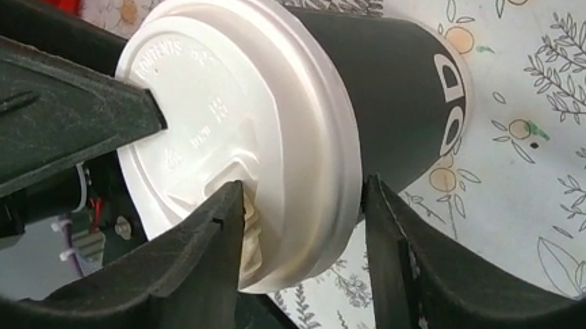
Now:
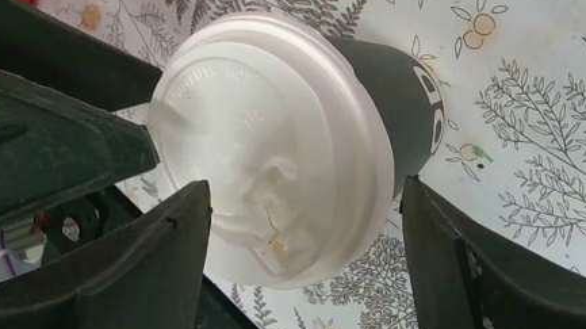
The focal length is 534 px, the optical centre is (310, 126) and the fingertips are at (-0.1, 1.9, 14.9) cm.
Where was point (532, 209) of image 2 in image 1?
out of view
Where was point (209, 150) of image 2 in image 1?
[177, 136]
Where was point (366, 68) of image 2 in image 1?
[352, 42]
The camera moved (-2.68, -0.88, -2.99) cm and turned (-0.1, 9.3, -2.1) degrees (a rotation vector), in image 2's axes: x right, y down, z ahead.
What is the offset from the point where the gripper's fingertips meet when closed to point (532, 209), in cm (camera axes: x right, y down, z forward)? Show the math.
In image 1: out of view, so can't triangulate
Depth by eye ≈ 23.7 cm
Right of the camera = (x - centre x) · depth / focal length = (532 - 310) · 23.7 / 534 = 9.9 cm
Down from the camera = (y - centre y) · depth / focal length = (209 - 126) · 23.7 / 534 = 3.7 cm
Offset = (right, down, depth) - fingertips = (9.9, 3.7, 23.7) - (-0.1, 1.9, 14.9) = (10.0, 1.8, 8.8) cm
Is that point where the fingertips would close? no
